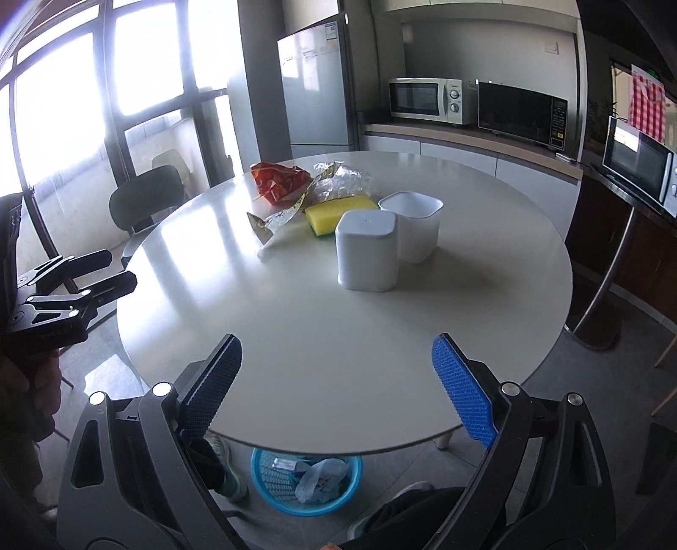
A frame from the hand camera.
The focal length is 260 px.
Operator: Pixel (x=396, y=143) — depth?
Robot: about 129.7 cm
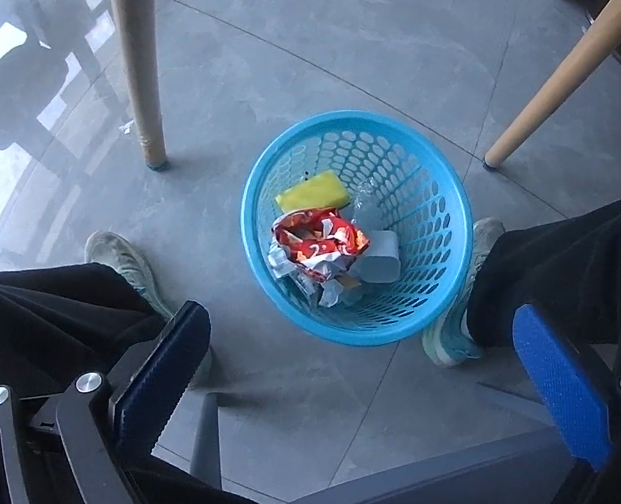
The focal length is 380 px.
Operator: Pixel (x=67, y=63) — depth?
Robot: about 64.5 cm
